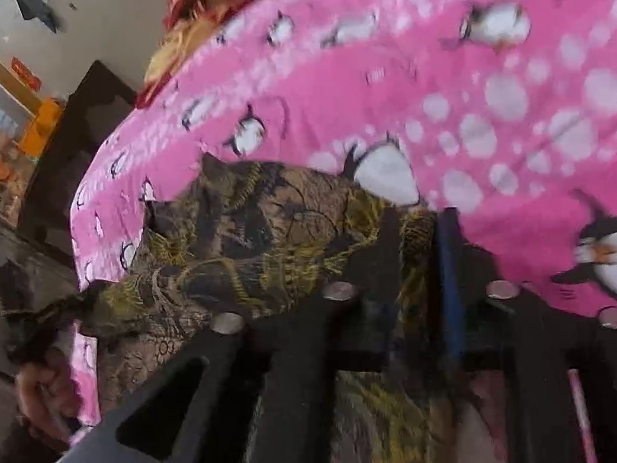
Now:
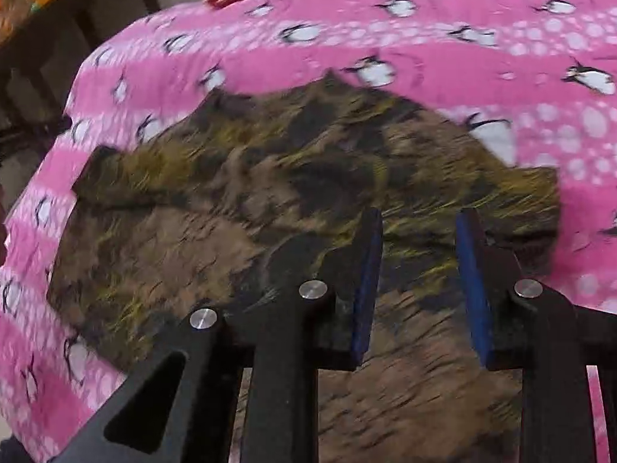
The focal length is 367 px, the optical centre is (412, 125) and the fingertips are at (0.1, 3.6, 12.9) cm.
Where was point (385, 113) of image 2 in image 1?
[256, 188]
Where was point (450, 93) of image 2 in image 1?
[320, 129]
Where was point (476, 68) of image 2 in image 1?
[343, 82]
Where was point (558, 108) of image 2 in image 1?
[449, 95]
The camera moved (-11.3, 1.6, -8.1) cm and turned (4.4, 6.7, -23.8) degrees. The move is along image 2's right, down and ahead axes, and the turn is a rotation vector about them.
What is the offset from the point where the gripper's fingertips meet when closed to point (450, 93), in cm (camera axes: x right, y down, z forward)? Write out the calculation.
In image 1: (320, 129)
Lens distortion: small
With the camera's turn undone = (320, 129) rotated by (-4.4, -6.7, 23.8) degrees = (275, 109)
Shift in x = 275 - 450 = -175 px
Pixels from centre = 275 - 412 = -137 px
Depth = (focal length * move right - pixels from centre * move ahead) / shift = (367 * (-11.3) - (-137) * (-8.1)) / (-175) = (-4147.1 - 1109.7) / (-175) = -5256.8 / (-175) = 30.0 cm
Right of the camera = (x - centre x) * depth / focal length = (450 - 412) * 30.0 / 367 = 3.1 cm
Down from the camera = (y - centre y) * depth / focal length = (93 - 125) * 30.0 / 367 = -2.6 cm
Offset = (right, down, depth) - fingertips = (3.1, -2.6, 30.0) - (0.1, 3.6, 12.9) = (3.0, -6.2, 17.1) cm
Is that point where the fingertips would close? no
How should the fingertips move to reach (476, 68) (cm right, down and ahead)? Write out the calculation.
In image 1: (343, 82)
Lens distortion: small
With the camera's turn undone = (343, 82) rotated by (-4.4, -6.7, 23.8) degrees = (318, 75)
Shift in x = 318 - 476 = -158 px
Pixels from centre = 318 - 412 = -94 px
Depth = (focal length * move right - pixels from centre * move ahead) / shift = (367 * (-11.3) - (-94) * (-8.1)) / (-158) = (-4147.1 - 761.4) / (-158) = -4908.5 / (-158) = 31.1 cm
Right of the camera ~ 5.6 cm
Down from the camera ~ -4.9 cm
Offset = (right, down, depth) - fingertips = (5.6, -4.9, 31.1) - (0.1, 3.6, 12.9) = (5.5, -8.5, 18.2) cm
Is that point where the fingertips would close? no
